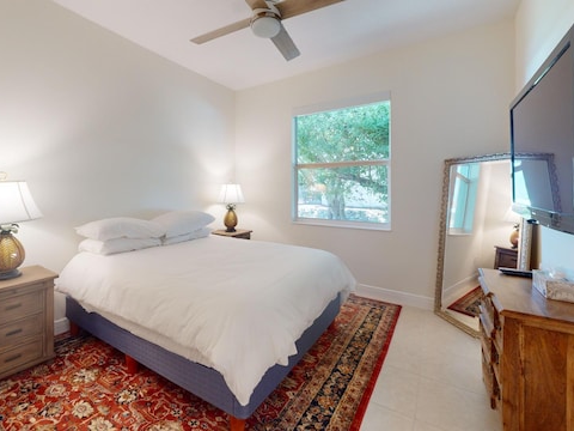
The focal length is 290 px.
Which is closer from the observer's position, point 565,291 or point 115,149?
point 565,291

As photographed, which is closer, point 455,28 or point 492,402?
point 492,402

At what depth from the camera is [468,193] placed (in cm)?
293

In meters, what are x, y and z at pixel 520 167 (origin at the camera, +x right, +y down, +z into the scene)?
(1.39, -0.29, 1.90)

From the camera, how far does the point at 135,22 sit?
249 centimetres

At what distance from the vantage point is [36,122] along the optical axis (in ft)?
6.94

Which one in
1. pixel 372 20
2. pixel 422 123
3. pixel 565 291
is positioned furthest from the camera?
pixel 422 123

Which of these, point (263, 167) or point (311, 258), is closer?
point (311, 258)

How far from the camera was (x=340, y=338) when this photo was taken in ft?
8.18

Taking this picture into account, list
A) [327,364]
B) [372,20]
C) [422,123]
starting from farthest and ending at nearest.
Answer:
[422,123] > [372,20] > [327,364]

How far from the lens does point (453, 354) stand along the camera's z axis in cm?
232

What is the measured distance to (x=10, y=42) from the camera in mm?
1936

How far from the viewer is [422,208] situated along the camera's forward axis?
3.21m

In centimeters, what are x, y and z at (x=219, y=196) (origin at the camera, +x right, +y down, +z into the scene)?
(-98, -26, 395)

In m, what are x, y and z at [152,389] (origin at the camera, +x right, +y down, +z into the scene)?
(-0.86, 1.10, 1.71)

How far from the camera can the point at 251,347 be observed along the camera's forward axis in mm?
1319

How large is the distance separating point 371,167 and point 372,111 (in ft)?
2.10

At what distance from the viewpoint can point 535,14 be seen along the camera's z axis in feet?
7.35

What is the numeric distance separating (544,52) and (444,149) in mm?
1145

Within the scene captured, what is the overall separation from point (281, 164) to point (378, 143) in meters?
1.26

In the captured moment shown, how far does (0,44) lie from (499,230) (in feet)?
13.9

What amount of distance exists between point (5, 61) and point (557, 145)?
3423mm

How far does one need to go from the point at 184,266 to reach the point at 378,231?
2.31 m
